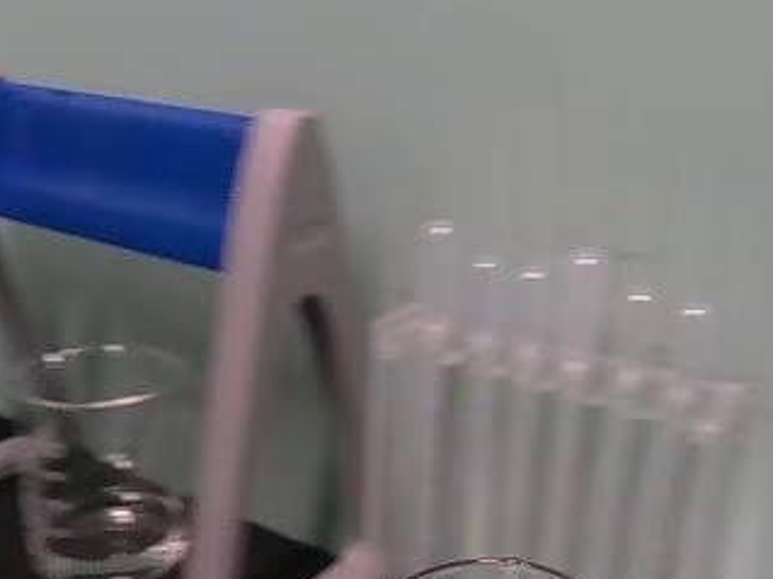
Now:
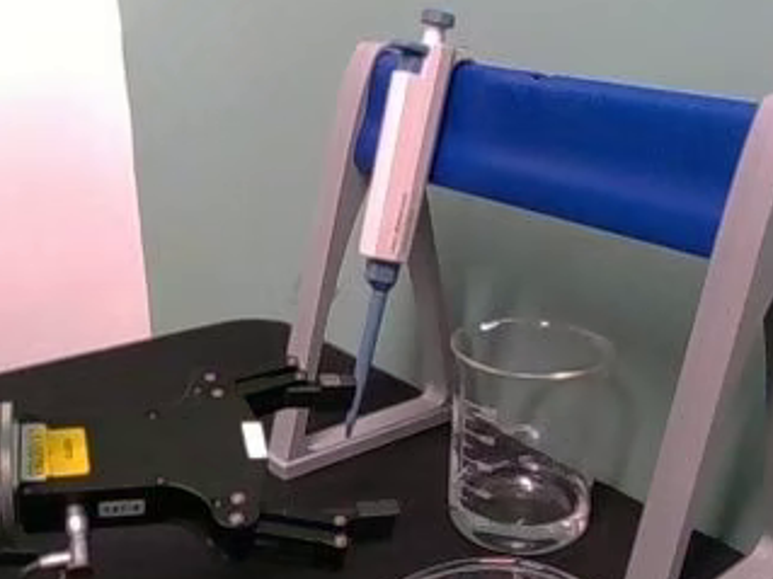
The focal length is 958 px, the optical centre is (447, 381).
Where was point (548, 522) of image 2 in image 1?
[141, 551]
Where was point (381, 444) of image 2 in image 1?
out of view
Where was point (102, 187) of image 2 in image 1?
out of view
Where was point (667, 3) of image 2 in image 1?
[204, 20]
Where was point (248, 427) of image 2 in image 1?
out of view
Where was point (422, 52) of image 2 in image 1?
out of view
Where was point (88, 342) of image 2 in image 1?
out of view
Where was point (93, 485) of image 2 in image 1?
out of view
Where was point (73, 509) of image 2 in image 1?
out of view
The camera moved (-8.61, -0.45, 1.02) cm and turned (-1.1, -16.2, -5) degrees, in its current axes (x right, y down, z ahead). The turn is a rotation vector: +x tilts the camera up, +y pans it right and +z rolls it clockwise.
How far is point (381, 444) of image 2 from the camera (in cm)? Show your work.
In image 1: out of view, so can't triangulate
Depth: about 67.8 cm
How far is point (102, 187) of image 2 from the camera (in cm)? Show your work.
In image 1: out of view, so can't triangulate
Depth: about 105.9 cm
